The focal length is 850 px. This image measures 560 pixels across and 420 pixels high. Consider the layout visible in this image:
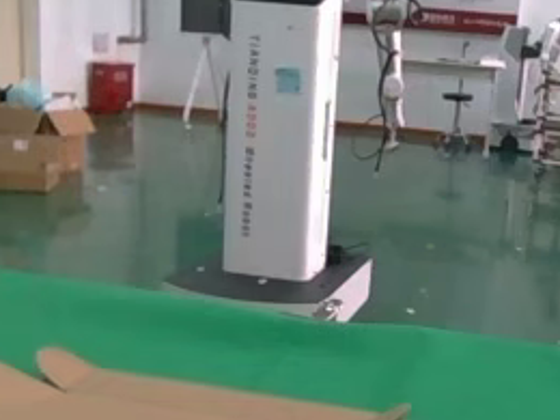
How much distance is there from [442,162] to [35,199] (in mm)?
2791

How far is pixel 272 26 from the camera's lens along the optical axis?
2519 mm

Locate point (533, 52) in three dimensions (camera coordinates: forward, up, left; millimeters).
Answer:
(6166, 1176, -1881)

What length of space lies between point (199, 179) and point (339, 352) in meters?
4.722

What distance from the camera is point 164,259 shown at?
3.913 metres

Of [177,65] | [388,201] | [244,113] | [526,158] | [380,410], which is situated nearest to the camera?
[380,410]

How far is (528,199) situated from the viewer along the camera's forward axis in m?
5.154

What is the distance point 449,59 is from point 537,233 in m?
2.571

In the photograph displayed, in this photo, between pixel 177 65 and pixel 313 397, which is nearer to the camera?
pixel 313 397

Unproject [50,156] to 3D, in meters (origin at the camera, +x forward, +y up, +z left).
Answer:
(5.169, 0.302, 1.298)

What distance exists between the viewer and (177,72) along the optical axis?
7.465 meters

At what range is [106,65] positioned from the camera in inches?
288.06

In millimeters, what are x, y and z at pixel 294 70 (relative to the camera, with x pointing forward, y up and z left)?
(2532, 408, -49)

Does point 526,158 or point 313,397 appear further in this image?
point 526,158

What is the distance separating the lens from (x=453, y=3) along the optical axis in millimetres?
6583

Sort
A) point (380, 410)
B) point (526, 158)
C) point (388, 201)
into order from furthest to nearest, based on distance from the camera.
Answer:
point (526, 158) → point (388, 201) → point (380, 410)

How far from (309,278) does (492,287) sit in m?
1.213

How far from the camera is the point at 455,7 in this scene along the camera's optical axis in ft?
21.576

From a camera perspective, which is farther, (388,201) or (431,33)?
(431,33)

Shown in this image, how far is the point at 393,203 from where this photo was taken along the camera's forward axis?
194.36 inches

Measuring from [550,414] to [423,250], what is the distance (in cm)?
344.9

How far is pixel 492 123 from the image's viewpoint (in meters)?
6.479

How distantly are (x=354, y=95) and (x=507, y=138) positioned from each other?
4.043 feet
